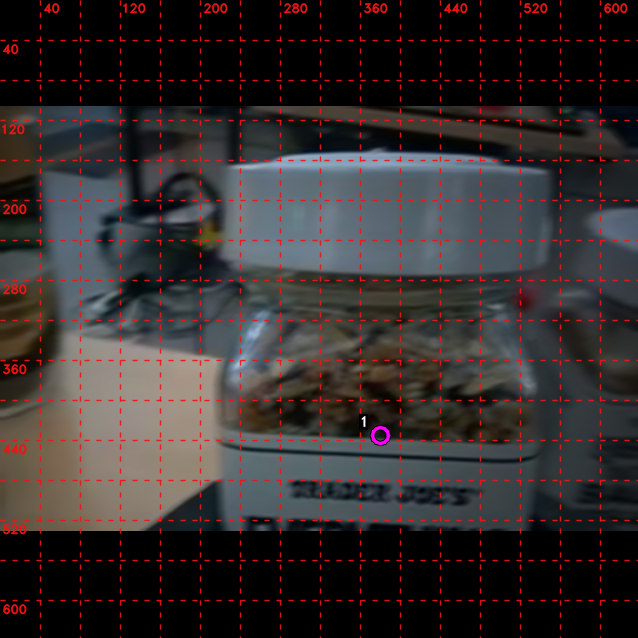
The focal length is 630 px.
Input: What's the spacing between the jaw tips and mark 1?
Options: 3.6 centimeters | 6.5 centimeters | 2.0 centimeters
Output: 3.6 centimeters
